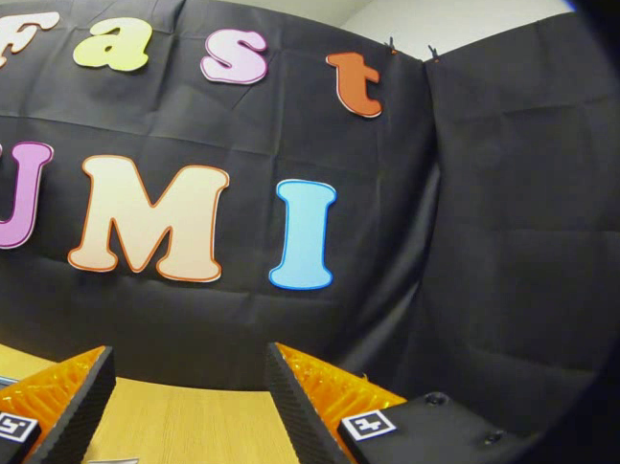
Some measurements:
Say which is nearer to the lens: the surface at (119, 163) or the surface at (401, 63). the surface at (119, 163)
Say which is nearer to the lens: the surface at (220, 175) or the surface at (143, 256). the surface at (143, 256)
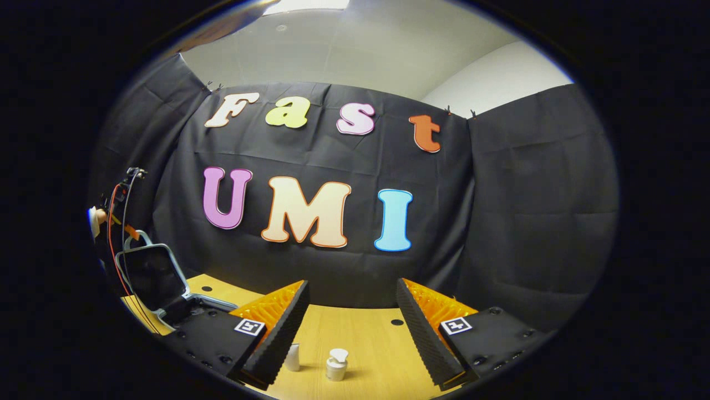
Say which is nearer to the lens: the surface at (386, 305) or the surface at (300, 79). the surface at (386, 305)
Say which is nearer to the lens: the surface at (247, 274) or the surface at (469, 106). the surface at (247, 274)
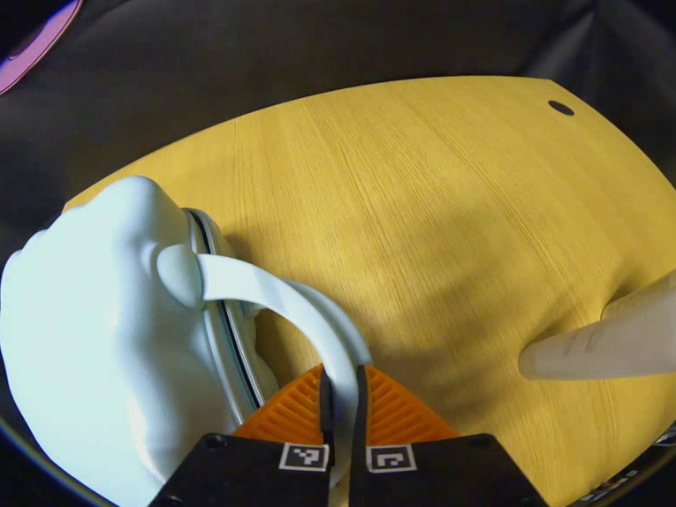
Say which is nearer to the lens: the surface at (191, 347) or the surface at (388, 204). the surface at (191, 347)
Say which is nearer to the lens: the surface at (254, 149) or the surface at (225, 312). the surface at (225, 312)
